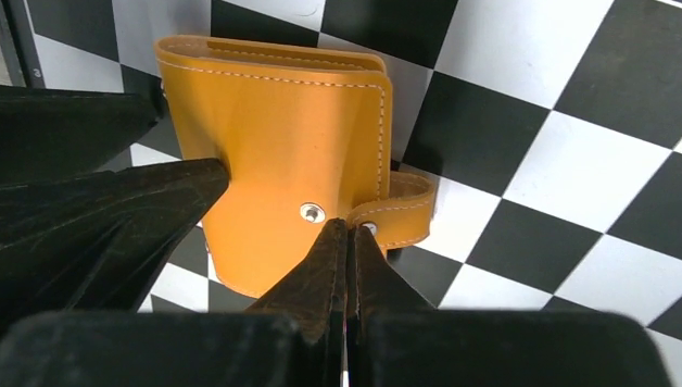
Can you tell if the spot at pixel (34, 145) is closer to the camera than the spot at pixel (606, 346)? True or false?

False.

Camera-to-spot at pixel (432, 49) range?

5.1 inches.

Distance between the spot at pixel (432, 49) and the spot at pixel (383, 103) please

0.8 inches.

